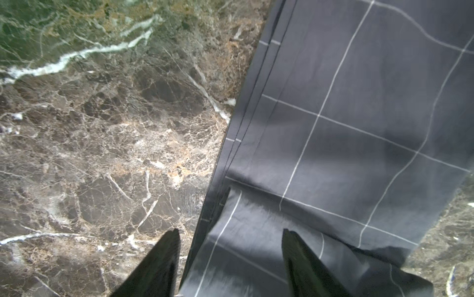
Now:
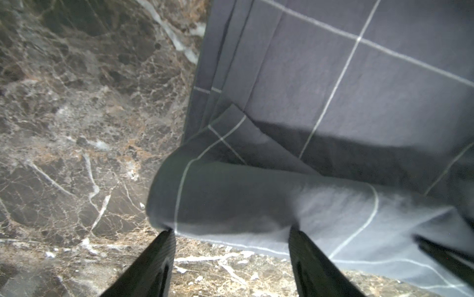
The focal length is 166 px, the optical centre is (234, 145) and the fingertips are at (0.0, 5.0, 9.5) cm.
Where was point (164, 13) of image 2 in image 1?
[210, 93]
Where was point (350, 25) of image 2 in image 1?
[314, 107]
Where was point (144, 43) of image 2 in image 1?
[197, 107]
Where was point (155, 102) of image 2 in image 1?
[198, 139]
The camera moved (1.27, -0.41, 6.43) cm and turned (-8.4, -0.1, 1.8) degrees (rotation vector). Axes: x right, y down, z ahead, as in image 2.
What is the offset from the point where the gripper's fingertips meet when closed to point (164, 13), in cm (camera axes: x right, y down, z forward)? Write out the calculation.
In image 1: (210, 93)
Lens distortion: small
Without the rotation = (210, 93) rotated by (8.4, 0.1, -1.8) degrees = (207, 66)
Disparity in y = 66 - 13 = 53 px
Pixels from centre = 66 - 145 = -79 px
Depth = (focal length * move down - pixels from centre * move ahead) / disparity = (166 * (-0.41) - (-79) * 6.43) / 53 = (-68.06 - (-507.97)) / 53 = 439.91 / 53 = 8.3 cm
Right of the camera: about -3.5 cm
Down from the camera: about -6.1 cm
Offset = (right, down, depth) - fingertips = (-3.5, -6.1, 8.3) - (0.0, 5.0, 9.5) = (-3.5, -11.1, -1.2) cm
Would closing now pinch that exact spot? no
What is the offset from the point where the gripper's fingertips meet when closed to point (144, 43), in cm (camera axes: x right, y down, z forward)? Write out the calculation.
In image 1: (197, 107)
Lens distortion: small
Without the rotation = (197, 107) rotated by (8.4, 0.1, -1.8) degrees = (194, 82)
Disparity in x = 194 - 144 = 50 px
Pixels from centre = 194 - 234 = -40 px
Depth = (focal length * move right - pixels from centre * move ahead) / disparity = (166 * 1.27 - (-40) * 6.43) / 50 = (210.82 - (-257.2)) / 50 = 468.02 / 50 = 9.4 cm
Right of the camera: about -5.1 cm
Down from the camera: about -5.4 cm
Offset = (right, down, depth) - fingertips = (-5.1, -5.4, 9.4) - (0.0, 5.0, 9.5) = (-5.1, -10.4, -0.1) cm
Would closing now pinch that exact spot? no
